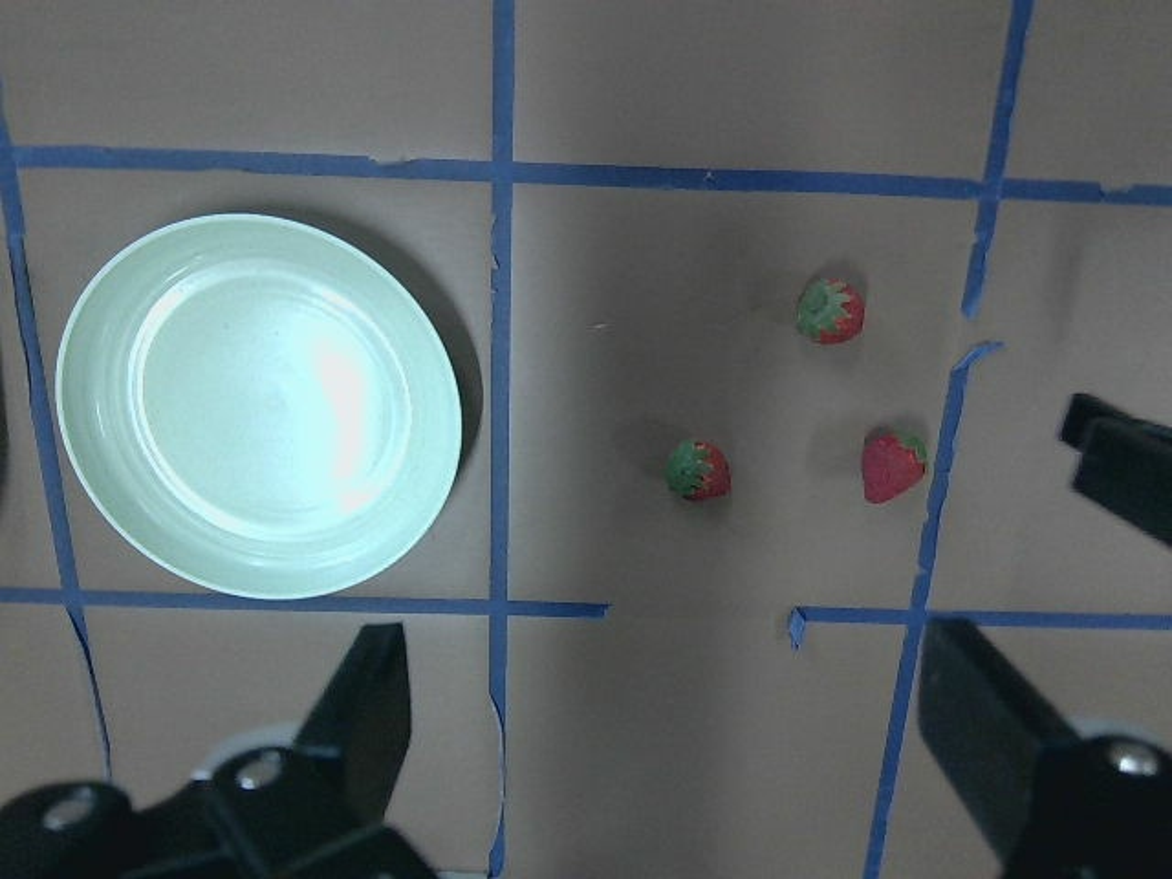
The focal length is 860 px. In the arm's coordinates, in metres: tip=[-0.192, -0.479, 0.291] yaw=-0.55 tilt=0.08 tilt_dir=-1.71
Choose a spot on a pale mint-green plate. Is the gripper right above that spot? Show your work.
Pale mint-green plate: pixel (259, 403)
Where the gripper would land: (616, 353)
Gap right in the picture ≈ -0.183 m
Gap up in the picture ≈ -0.021 m
Picture right, in the arm's axes = (cos(yaw), sin(yaw)) = (cos(-0.55), sin(-0.55)) = (0.853, -0.523)
Picture up, in the arm's axes = (-sin(yaw), cos(yaw)) = (0.523, 0.853)
Move = gap right * picture right + gap up * picture up = -0.183 * (0.853, -0.523) + (-0.021) * (0.523, 0.853) = (-0.167, 0.078) m
Goal = tip + move = (-0.192, -0.479) + (-0.167, 0.078) = (-0.359, -0.401) m
Distance to move = sqrt((-0.167)^2 + 0.078^2) = 0.184 m
Lined up (within 0.02 m)? 0.184 >= 0.02, so no
